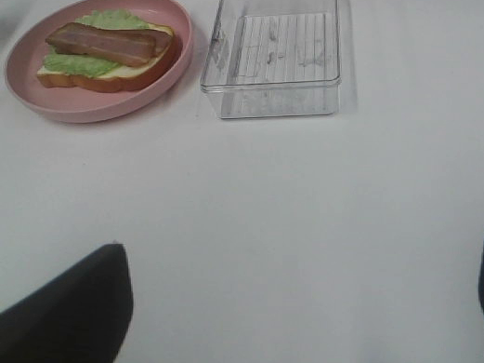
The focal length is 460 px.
How far away is the bread from the hand's fingertips? [cm]
44.3 centimetres

